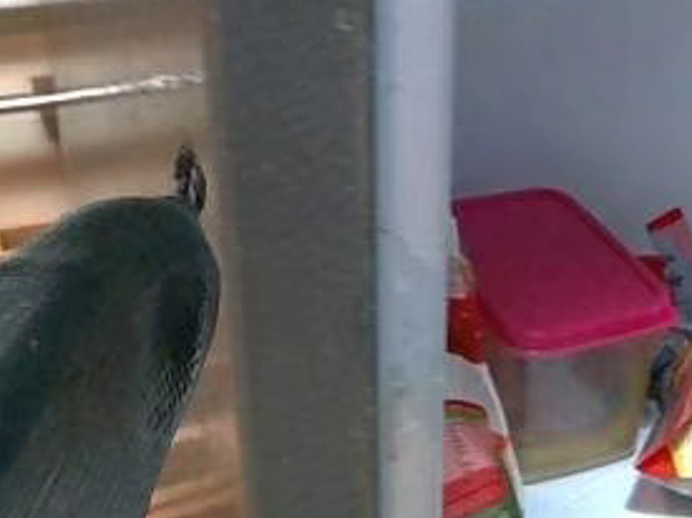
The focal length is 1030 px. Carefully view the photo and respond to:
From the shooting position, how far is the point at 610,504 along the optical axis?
0.34 m

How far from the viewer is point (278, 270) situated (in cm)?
14.7

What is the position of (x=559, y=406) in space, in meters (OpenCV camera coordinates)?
(0.072, 0.049, 0.340)

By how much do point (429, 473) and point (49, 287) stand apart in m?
0.12

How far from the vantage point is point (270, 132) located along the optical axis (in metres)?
0.14

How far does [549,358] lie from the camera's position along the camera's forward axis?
0.32 meters

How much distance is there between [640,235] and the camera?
17.48 inches

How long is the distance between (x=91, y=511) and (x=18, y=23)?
0.50 m

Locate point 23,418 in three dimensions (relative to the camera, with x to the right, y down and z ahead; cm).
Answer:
(-1.9, 1.0, 6.6)

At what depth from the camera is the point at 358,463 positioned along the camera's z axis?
6.76 inches

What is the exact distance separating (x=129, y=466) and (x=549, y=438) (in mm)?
279

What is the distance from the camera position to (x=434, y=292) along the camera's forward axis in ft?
0.54

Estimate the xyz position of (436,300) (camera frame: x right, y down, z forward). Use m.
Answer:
(0.015, 0.007, 0.165)

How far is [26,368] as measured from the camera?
0.226ft

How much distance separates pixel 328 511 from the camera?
17.5cm

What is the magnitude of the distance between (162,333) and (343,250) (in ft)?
0.20

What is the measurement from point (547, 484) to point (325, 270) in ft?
0.75

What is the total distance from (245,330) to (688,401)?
0.689ft
